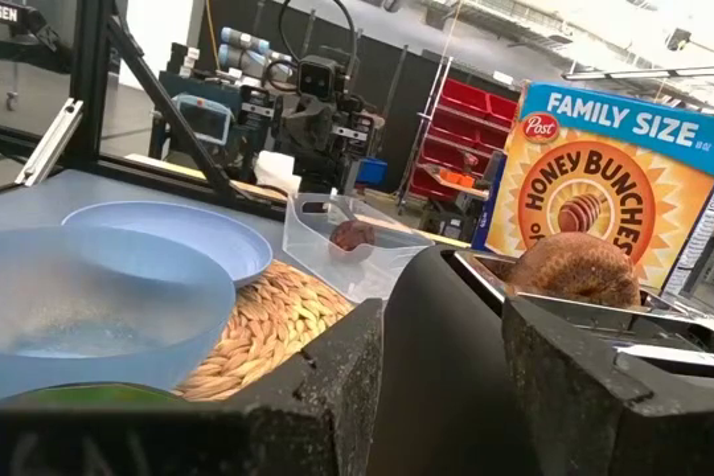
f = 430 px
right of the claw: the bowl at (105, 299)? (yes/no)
no
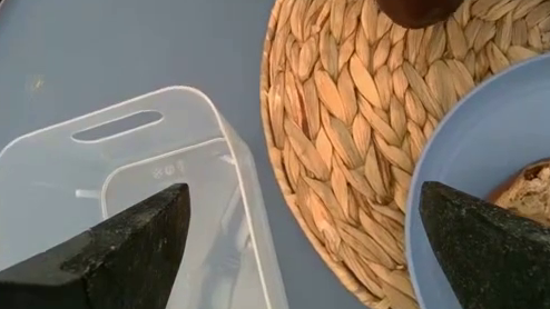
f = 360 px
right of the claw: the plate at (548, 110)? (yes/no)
yes
